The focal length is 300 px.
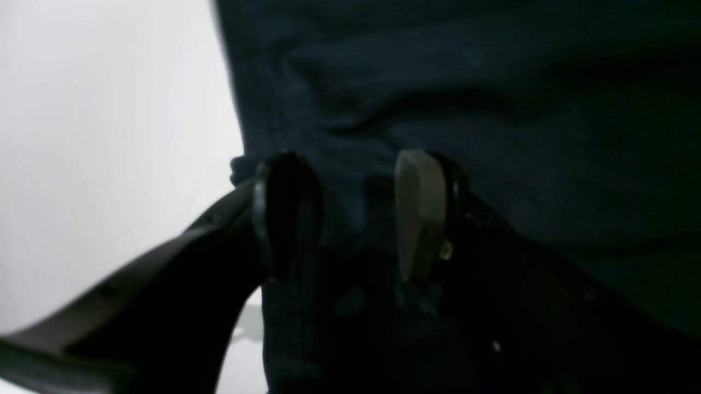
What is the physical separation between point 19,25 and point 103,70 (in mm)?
81

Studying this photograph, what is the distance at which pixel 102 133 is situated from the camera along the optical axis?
0.169m

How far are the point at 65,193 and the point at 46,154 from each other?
2.8 cm

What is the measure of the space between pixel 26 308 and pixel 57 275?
6.2cm

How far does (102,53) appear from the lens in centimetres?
16.1

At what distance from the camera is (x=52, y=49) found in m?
0.171

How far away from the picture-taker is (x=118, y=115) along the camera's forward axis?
0.537 ft

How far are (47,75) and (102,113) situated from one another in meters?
0.051

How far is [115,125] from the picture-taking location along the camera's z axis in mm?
165

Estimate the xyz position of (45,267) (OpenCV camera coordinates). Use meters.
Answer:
(-0.222, 0.048, 0.208)

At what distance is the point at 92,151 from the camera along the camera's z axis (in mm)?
174

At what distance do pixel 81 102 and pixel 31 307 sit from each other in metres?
0.175

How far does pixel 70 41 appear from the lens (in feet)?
0.545

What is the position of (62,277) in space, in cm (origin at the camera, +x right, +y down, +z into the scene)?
(-20.4, 5.3, 20.3)

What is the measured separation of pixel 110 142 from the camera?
6.63 inches

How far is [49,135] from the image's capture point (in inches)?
7.23

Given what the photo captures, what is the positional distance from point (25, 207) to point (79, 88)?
10.8 centimetres

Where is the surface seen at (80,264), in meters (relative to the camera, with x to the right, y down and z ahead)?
(-0.182, 0.043, 0.193)
